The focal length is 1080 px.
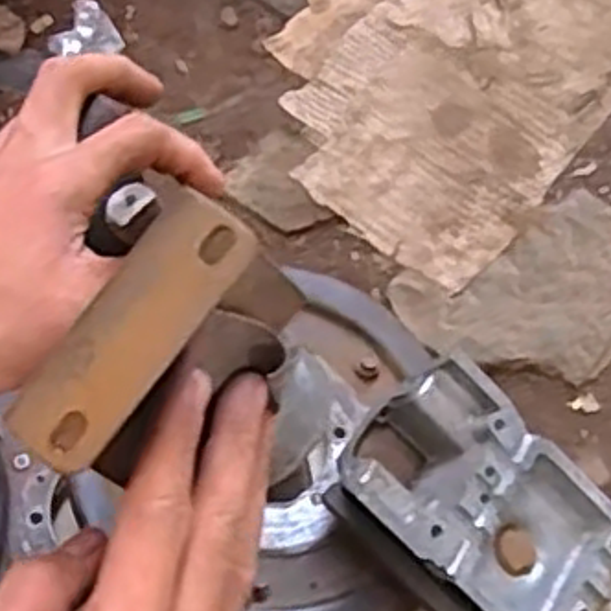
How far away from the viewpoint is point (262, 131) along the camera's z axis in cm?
100.1

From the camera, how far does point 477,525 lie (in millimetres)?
788

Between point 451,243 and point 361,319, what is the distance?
0.12 meters

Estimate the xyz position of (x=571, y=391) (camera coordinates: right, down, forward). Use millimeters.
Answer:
(220, 70, 913)

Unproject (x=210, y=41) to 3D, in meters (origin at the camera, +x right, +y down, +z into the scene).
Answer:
(-0.093, -0.258, 1.045)

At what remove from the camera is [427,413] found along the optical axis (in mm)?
816

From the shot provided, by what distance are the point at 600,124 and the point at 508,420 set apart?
342mm

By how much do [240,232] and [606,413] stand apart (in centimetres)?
68.1

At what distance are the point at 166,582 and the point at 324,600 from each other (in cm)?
52.6

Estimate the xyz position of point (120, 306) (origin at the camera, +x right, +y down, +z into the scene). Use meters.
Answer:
(-0.050, 0.000, 0.290)

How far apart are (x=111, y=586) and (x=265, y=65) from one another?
80.1 cm

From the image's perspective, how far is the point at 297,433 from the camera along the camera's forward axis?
388mm

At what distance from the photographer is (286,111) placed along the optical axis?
1.01 metres

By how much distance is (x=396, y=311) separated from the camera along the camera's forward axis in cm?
93.2

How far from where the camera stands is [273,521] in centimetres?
82.3

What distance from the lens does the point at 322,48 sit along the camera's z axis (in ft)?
3.40

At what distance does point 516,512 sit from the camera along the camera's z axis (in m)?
0.83

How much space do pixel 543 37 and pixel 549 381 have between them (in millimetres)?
346
